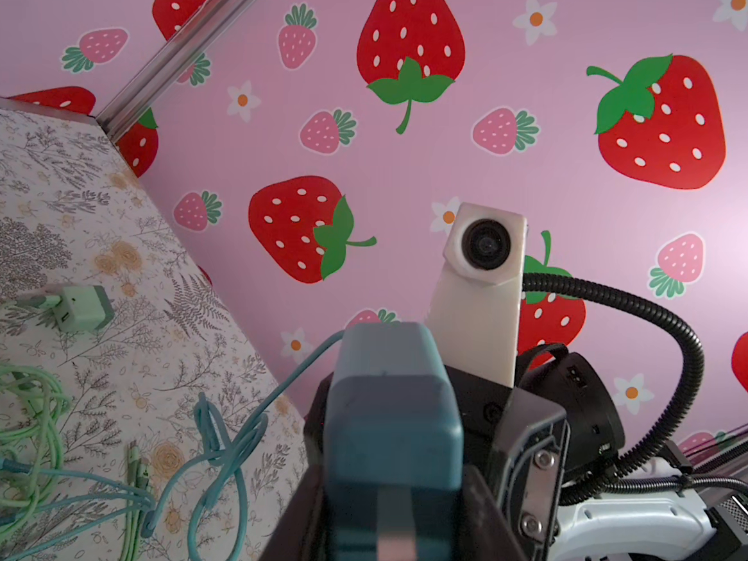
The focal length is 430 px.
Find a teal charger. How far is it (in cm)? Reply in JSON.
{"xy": [392, 440], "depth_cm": 8.1}
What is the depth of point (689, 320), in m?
0.65
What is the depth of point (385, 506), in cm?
7.9
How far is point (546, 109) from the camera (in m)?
0.65
